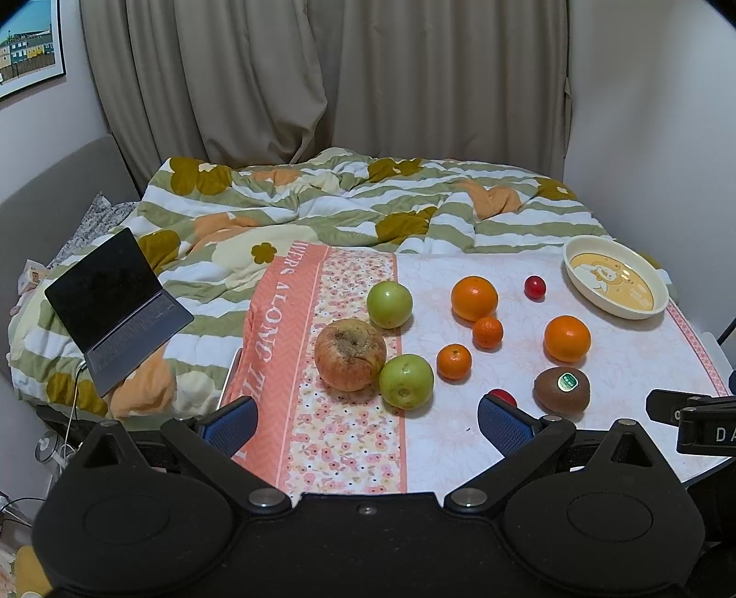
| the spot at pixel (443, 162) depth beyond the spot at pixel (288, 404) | 98.0 cm |
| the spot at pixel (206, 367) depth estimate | 63.6 cm |
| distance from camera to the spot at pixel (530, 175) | 123.0 cm |
